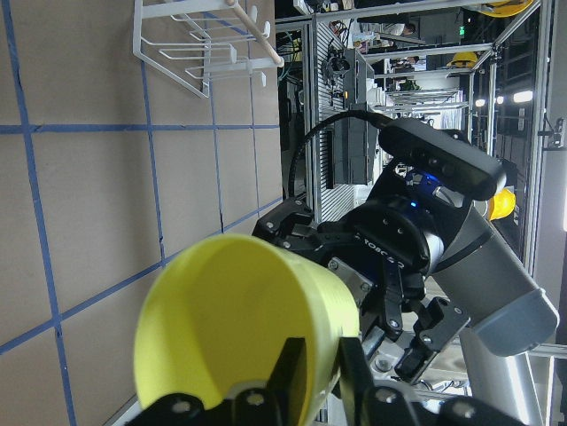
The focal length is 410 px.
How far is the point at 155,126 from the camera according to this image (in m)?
0.719

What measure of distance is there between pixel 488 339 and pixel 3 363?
51.4 cm

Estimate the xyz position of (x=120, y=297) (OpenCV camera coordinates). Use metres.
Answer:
(-0.259, 0.130, 0.643)

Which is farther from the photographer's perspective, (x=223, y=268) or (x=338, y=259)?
(x=338, y=259)

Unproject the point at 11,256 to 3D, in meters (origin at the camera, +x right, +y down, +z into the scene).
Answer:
(-0.313, 0.047, 0.466)

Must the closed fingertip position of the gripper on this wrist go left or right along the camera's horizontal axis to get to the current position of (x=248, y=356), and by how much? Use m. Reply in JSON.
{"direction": "left", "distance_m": 0.031}

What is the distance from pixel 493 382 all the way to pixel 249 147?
812 millimetres

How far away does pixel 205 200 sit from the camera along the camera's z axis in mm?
899

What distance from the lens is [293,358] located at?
13.8 cm

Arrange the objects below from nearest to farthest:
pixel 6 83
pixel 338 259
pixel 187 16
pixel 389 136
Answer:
pixel 338 259
pixel 389 136
pixel 6 83
pixel 187 16

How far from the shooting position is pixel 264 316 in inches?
7.84

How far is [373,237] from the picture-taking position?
280 millimetres

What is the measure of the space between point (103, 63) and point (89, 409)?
49.8 centimetres

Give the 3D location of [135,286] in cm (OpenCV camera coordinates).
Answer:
(-24.9, 11.8, 67.8)

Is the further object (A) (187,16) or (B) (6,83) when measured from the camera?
(A) (187,16)

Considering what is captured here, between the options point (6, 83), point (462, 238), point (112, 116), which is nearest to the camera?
point (462, 238)

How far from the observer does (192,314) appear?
19.2 centimetres

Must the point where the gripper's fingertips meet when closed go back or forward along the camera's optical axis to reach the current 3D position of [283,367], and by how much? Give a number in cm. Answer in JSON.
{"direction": "back", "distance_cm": 2.8}

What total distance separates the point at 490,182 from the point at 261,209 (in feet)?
3.253

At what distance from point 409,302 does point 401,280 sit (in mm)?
14

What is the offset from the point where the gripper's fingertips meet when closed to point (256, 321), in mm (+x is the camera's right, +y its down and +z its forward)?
(-27, -5, 40)

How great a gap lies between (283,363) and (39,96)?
1.658 feet

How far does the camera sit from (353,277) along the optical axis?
24.7 cm

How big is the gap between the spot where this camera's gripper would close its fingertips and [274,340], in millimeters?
43

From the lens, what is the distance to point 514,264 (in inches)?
14.72

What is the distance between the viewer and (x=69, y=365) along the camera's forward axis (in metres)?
0.549

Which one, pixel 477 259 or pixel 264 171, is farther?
pixel 264 171
